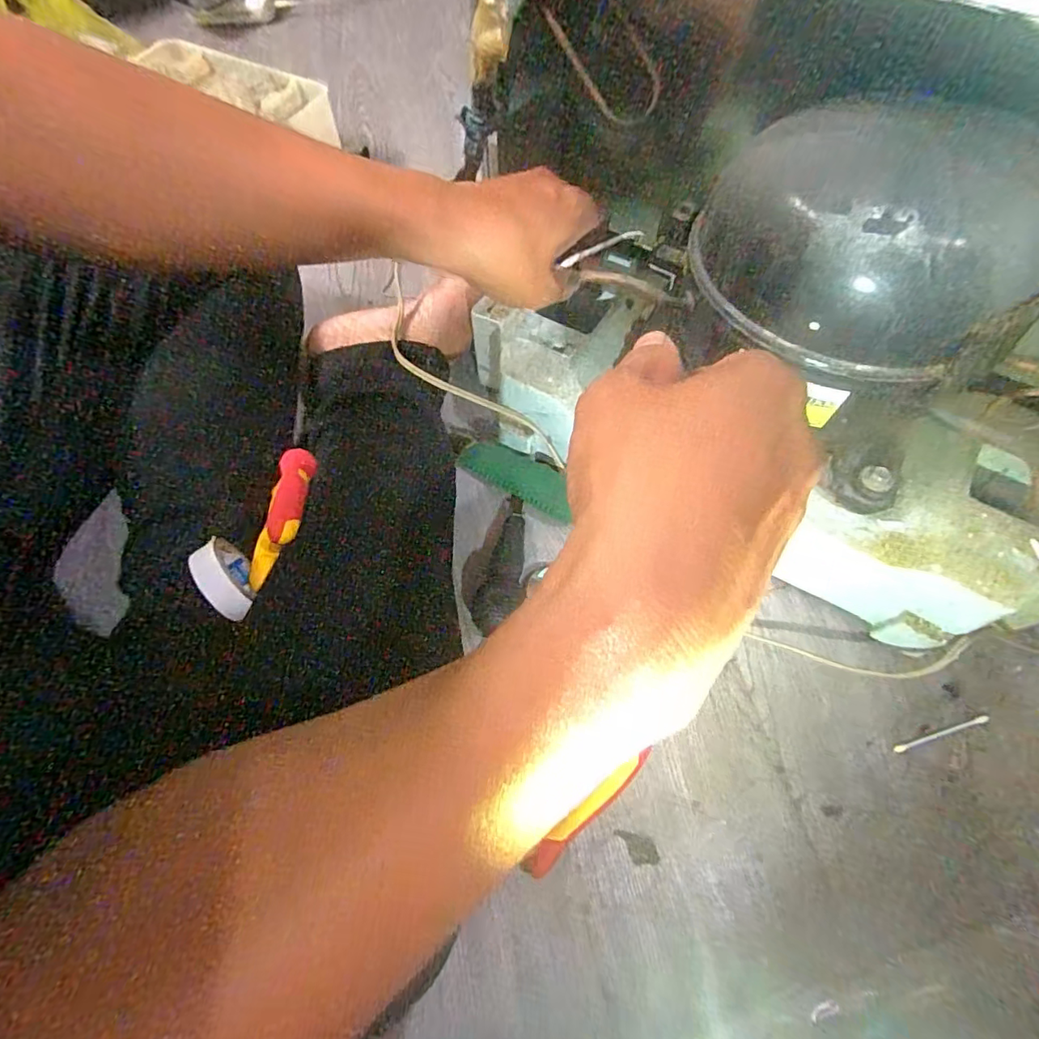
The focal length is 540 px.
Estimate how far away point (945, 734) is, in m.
0.37
